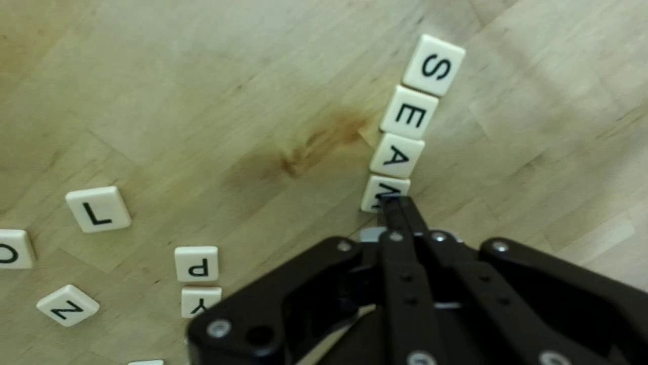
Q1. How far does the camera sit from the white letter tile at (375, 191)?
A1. 168 millimeters

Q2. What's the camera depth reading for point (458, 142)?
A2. 164 millimeters

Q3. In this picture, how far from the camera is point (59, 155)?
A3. 140 millimeters

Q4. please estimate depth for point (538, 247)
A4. 206 millimeters

